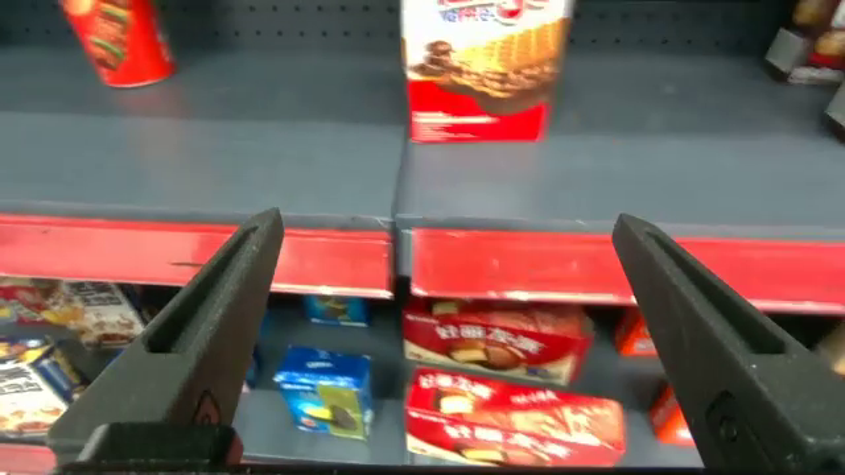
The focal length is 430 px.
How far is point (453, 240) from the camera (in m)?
0.265
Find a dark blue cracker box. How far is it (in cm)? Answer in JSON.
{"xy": [321, 378], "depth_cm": 46.6}
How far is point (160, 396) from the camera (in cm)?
6.8
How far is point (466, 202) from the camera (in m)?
0.281
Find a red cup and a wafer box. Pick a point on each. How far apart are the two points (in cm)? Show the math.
Red cup: pixel (115, 25), depth ≈ 37.1 cm
Wafer box: pixel (482, 45), depth ≈ 29.2 cm
Difference across the image ≈ 31.2 cm
Depth difference = 37.1 - 29.2 = 7.9 cm
Distance = √(difference across the image² + depth difference²) = √(31.2² + 7.9²) = 32.2 cm
